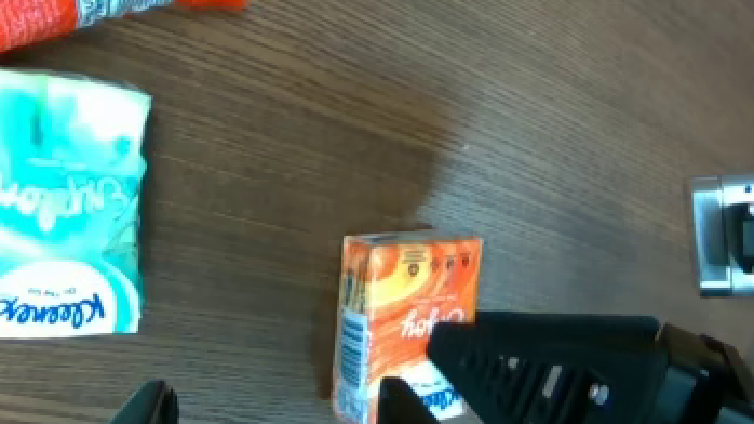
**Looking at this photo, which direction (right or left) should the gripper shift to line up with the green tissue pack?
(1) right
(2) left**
2

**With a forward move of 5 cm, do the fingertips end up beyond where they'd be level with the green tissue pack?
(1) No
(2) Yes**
1

